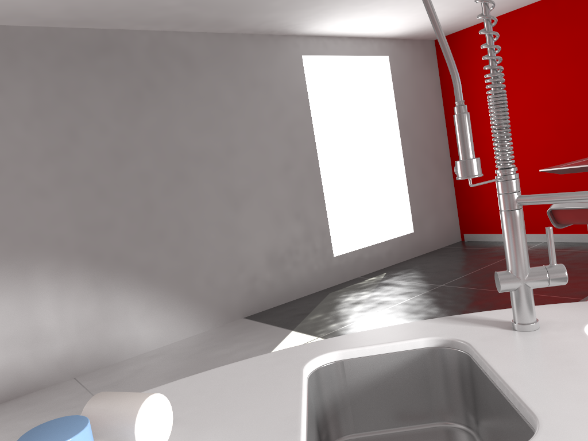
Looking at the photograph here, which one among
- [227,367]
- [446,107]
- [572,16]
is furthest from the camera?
[446,107]

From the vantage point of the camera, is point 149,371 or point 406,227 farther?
point 406,227

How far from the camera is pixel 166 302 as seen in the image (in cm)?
426

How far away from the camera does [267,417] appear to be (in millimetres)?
798

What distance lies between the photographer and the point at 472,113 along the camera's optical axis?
20.4ft

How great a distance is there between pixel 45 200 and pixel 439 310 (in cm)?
309

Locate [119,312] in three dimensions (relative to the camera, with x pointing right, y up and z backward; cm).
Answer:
(-138, -73, -403)

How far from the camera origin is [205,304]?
4.48 metres

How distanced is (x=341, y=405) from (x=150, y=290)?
341 centimetres

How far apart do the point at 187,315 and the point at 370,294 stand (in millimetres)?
1683

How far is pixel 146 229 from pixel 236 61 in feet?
5.83

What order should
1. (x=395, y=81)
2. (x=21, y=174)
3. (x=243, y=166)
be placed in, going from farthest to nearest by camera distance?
(x=395, y=81), (x=243, y=166), (x=21, y=174)

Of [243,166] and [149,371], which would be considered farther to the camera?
[243,166]

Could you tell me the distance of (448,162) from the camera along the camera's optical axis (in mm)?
6567

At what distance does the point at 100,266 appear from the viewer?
13.0ft

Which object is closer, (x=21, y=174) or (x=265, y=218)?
(x=21, y=174)

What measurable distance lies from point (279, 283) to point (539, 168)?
126 inches

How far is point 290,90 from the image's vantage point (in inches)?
200

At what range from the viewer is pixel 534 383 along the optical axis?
2.51ft

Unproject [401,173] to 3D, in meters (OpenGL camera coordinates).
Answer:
(1.29, 0.56, -6.13)

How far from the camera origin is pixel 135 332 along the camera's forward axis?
13.5 feet

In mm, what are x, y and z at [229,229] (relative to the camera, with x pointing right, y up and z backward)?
(-588, -86, -4638)

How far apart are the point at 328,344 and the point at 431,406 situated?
0.24 meters
